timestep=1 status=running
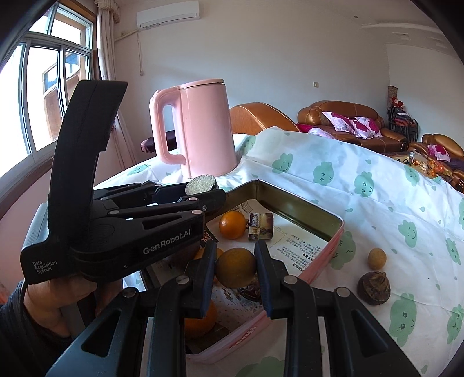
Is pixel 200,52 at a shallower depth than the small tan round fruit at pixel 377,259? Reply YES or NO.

NO

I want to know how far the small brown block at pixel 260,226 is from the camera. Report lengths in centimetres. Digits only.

20.5

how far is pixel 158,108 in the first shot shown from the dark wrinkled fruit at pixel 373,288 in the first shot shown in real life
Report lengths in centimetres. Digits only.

41.8

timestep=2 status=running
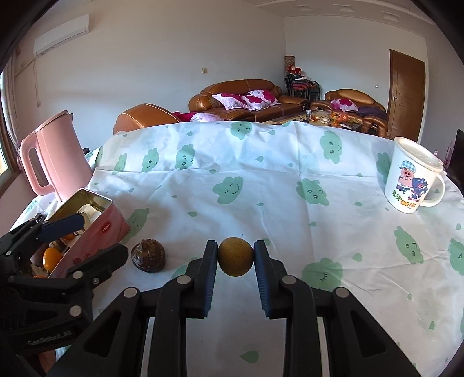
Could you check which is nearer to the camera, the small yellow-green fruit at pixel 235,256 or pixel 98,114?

small yellow-green fruit at pixel 235,256

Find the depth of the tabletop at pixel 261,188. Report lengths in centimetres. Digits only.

26.2

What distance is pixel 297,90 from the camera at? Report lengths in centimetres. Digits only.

319.1

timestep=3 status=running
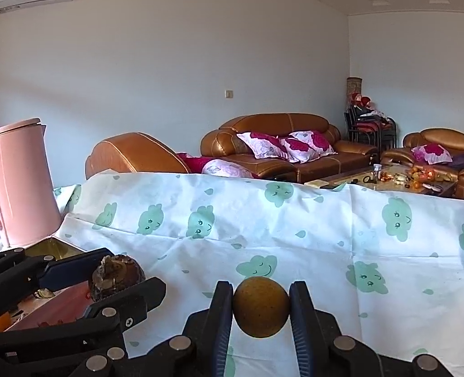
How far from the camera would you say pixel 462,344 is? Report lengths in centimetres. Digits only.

14.8

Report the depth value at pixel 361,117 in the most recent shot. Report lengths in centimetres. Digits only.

379.8

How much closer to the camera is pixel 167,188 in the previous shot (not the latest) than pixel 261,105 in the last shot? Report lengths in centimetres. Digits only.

300.5

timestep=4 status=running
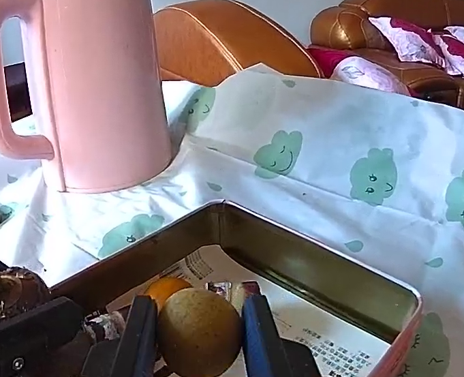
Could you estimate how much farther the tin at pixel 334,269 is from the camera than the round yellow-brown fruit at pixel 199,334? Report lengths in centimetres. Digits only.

12.3

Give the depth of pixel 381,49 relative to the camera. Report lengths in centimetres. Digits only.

231.7

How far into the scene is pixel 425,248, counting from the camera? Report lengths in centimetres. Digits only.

29.2

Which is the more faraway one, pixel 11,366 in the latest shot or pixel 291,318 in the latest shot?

pixel 291,318 in the latest shot

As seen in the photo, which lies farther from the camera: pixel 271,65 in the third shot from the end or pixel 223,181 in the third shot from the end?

pixel 271,65 in the third shot from the end

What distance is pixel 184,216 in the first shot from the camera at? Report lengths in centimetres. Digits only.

10.2

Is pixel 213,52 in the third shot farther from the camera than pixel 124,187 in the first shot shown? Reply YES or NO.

YES

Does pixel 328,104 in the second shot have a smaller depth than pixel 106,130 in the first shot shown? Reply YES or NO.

NO

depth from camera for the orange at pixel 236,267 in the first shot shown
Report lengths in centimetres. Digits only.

9.9

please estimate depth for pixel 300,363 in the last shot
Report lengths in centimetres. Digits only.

8.5

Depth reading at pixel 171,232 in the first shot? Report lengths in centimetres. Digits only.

9.0

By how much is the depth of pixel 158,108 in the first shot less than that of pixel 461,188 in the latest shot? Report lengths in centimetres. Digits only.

4.7

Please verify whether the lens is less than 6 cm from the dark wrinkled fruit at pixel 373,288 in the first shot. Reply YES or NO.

NO

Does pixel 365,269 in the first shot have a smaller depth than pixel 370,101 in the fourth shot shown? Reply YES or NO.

YES

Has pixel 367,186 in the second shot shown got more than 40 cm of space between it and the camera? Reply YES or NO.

NO

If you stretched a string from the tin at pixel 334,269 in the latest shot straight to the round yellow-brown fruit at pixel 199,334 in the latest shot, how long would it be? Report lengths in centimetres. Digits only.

14.0

